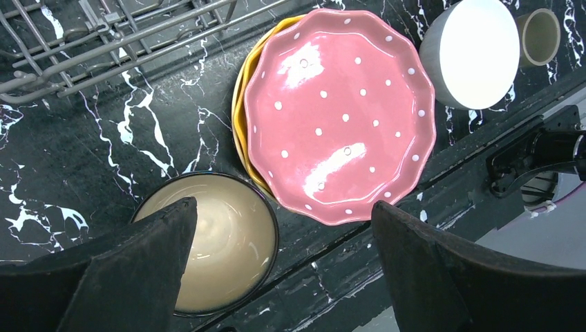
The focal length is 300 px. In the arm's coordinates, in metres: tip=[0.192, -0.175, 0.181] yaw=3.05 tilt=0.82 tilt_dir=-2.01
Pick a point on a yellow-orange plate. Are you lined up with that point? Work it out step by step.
Yellow-orange plate: at (240, 117)
Going straight down, the gripper lands at: (241, 176)
Gap right in the picture: about 0.004 m
Gap up in the picture: about 0.049 m
Picture right, in the arm's axes = (cos(yaw), sin(yaw)) = (cos(3.05), sin(3.05)) = (-0.996, 0.091)
Picture up, in the arm's axes = (-sin(yaw), cos(yaw)) = (-0.091, -0.996)
Move = gap right * picture right + gap up * picture up = 0.004 * (-0.996, 0.091) + 0.049 * (-0.091, -0.996) = (-0.008, -0.048) m
Goal = tip + move = (0.192, -0.175) + (-0.008, -0.048) = (0.184, -0.223) m
Distance to move = sqrt((-0.008)^2 + (-0.048)^2) = 0.049 m
Lined up (within 0.02 m)? 0.049 >= 0.02, so no
